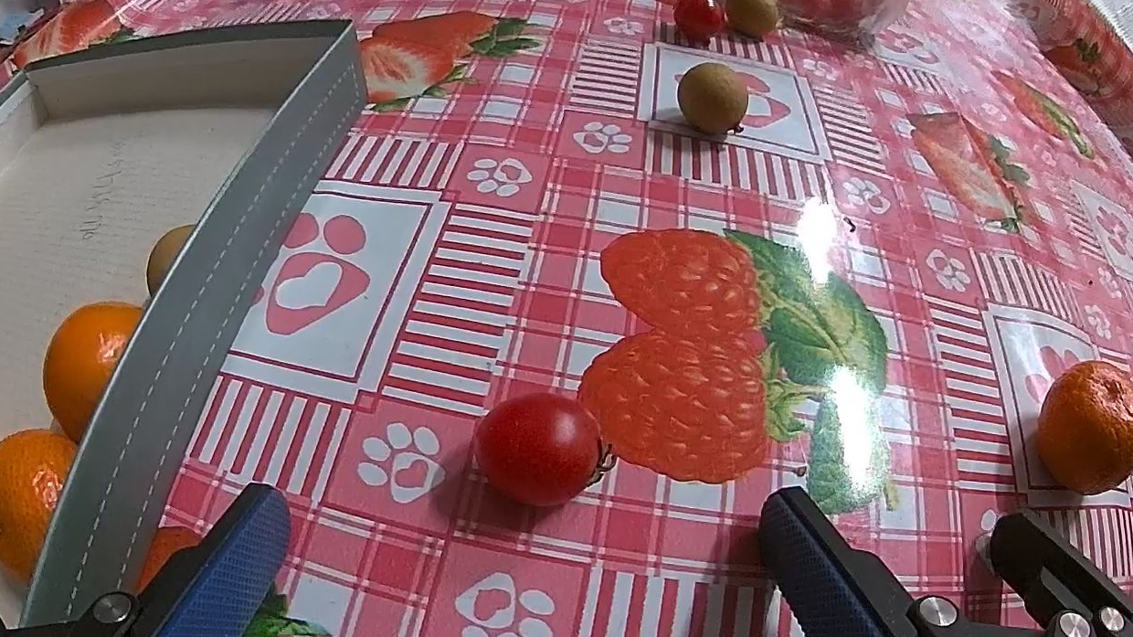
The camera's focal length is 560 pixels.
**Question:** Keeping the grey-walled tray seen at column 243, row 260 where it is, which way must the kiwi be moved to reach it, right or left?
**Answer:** left

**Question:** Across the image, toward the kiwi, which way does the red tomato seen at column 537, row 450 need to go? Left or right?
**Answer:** right

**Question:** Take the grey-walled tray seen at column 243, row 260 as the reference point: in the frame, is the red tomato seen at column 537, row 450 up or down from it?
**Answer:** down

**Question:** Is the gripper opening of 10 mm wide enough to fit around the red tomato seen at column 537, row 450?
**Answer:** no

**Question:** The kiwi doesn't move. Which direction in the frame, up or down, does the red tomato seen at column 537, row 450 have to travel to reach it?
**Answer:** up

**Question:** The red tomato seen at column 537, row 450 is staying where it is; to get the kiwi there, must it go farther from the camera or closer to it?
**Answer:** closer

